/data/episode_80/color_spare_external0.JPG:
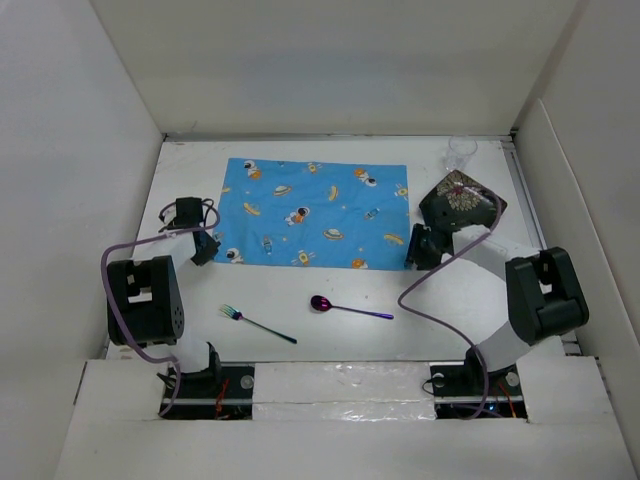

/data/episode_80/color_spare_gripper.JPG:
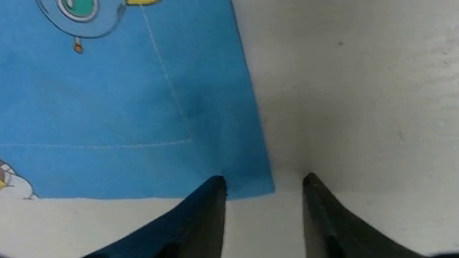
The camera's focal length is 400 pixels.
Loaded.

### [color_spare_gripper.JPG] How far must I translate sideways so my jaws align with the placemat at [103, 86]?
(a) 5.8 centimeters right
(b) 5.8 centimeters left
b

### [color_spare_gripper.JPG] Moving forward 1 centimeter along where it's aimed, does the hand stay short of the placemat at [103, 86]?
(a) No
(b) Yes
b

